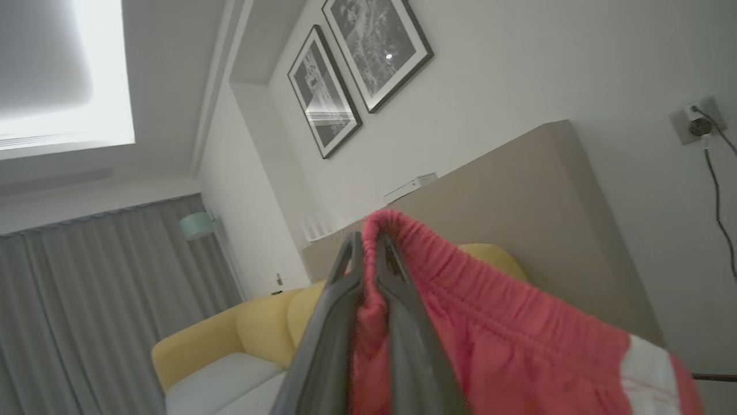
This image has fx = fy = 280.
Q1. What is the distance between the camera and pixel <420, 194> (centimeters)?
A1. ~100.6 centimeters.

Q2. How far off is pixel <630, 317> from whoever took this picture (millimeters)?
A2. ~677 millimeters.

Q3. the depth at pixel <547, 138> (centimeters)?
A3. ~68.3 centimeters.

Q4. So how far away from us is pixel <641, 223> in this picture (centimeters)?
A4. ~77.2 centimeters.

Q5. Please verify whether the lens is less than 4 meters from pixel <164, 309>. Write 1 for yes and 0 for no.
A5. 1

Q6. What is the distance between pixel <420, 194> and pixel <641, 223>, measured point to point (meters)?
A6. ~0.649 meters.

